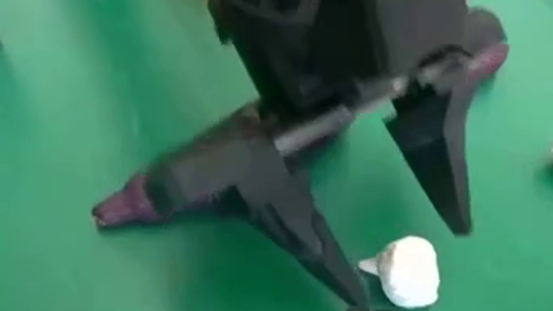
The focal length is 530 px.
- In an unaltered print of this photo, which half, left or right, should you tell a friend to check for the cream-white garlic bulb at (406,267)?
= right
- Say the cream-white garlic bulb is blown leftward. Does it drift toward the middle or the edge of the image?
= the middle
